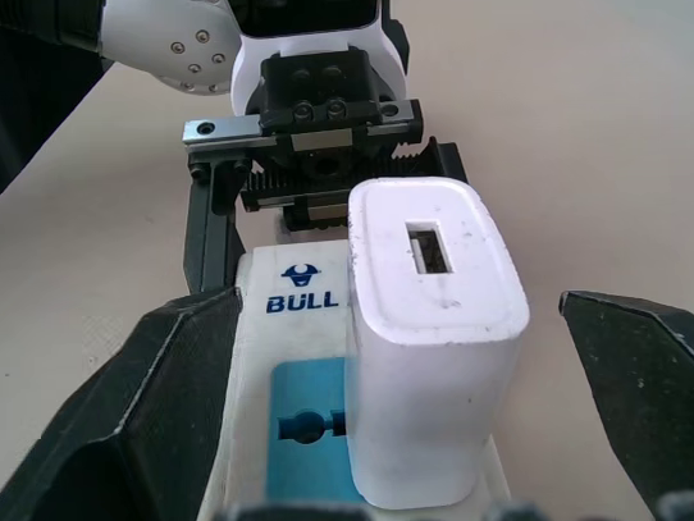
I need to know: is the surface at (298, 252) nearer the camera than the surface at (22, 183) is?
yes
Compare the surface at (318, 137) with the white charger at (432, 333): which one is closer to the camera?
the white charger at (432, 333)
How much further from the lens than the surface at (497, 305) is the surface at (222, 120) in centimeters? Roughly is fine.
about 9 centimetres
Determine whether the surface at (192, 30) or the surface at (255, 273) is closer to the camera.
the surface at (255, 273)
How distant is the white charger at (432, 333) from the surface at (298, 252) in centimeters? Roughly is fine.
about 8 centimetres
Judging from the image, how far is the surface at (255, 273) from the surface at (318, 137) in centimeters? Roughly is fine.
about 5 centimetres
